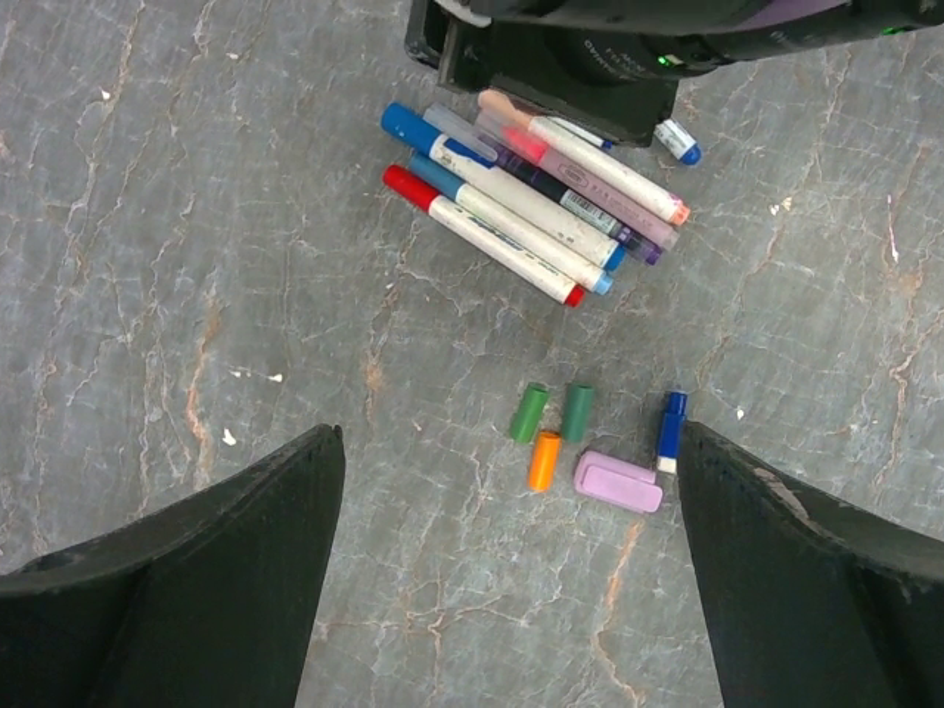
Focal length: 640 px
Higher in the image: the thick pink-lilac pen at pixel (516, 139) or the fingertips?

The thick pink-lilac pen at pixel (516, 139)

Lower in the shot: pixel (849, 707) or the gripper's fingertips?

Pixel (849, 707)

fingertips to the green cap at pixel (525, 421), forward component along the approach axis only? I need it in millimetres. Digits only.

109

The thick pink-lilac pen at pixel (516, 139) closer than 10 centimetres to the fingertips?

No

